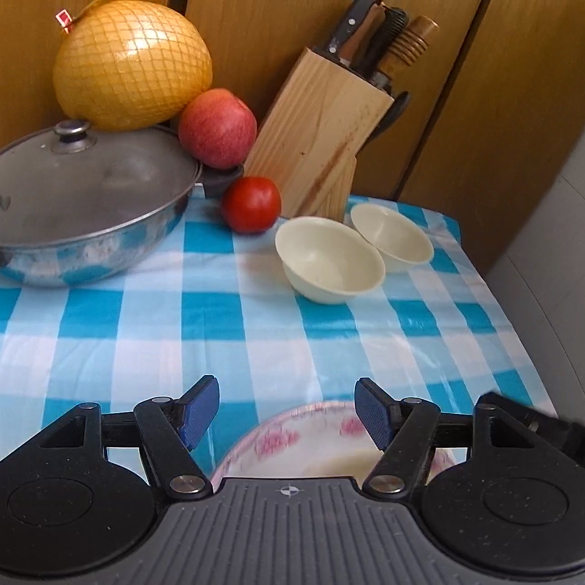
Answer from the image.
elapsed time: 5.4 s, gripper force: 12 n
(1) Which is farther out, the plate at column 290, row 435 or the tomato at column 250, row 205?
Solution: tomato
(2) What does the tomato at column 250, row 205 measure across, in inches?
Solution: 2.7
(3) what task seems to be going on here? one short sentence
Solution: the gripper seems to be reaching toward the plate with the pink flowers.
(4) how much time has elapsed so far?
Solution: 5.4 s
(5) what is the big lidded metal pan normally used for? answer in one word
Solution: cooking
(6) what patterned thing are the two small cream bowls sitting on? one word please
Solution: tablecloth
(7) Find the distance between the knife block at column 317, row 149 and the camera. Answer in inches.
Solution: 14.0
